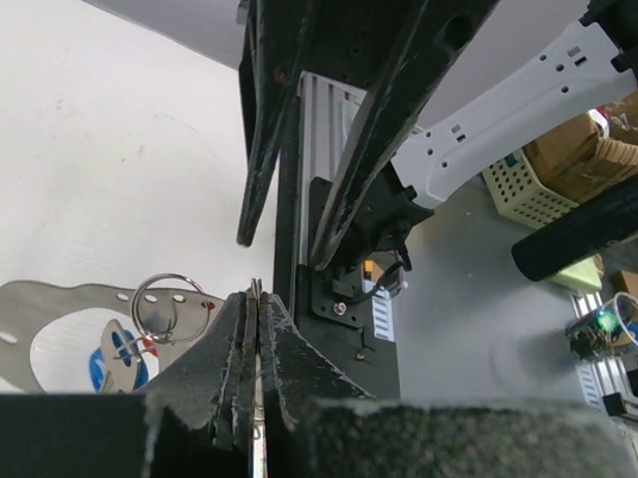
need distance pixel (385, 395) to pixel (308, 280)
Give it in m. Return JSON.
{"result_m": 0.146}
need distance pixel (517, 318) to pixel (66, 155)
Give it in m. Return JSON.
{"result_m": 0.631}
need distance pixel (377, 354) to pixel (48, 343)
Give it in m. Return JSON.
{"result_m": 0.340}
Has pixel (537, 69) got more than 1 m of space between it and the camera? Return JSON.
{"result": false}
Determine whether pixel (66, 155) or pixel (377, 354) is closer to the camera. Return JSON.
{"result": "pixel (66, 155)"}
